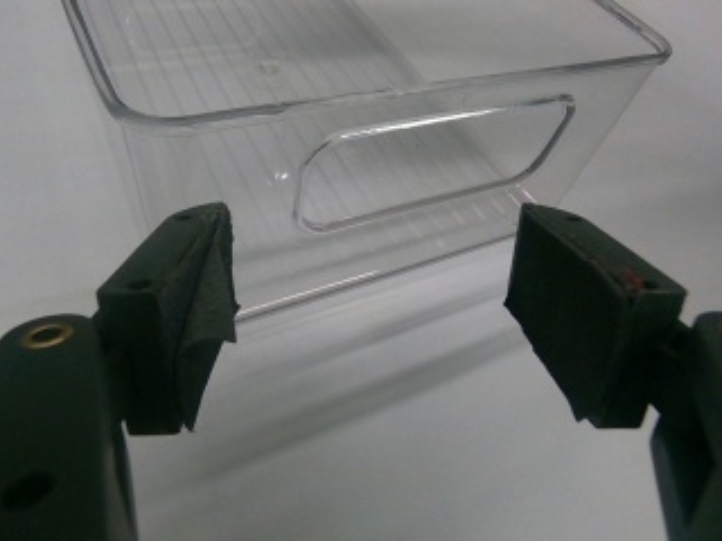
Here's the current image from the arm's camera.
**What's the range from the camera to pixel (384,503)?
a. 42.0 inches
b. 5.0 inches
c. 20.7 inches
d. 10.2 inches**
b

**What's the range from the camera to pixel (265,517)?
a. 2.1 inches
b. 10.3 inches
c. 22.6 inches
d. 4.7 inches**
d

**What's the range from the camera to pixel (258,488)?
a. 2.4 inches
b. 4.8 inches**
b

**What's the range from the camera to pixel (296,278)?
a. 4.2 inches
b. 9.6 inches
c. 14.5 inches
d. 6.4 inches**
d

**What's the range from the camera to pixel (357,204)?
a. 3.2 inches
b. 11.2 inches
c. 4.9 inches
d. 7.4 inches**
d

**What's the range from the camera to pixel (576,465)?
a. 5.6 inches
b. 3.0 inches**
a

